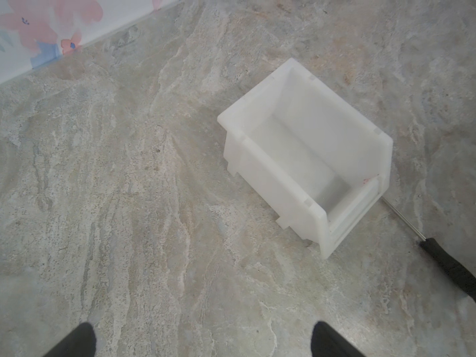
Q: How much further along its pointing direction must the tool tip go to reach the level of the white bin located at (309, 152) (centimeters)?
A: 23.3
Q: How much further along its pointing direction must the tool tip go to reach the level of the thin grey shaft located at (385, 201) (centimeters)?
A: 19.0
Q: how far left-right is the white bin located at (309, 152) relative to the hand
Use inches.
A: 5.5 to the right
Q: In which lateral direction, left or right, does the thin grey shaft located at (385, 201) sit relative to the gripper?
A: right
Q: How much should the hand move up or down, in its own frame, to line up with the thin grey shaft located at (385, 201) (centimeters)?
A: 3.9 down
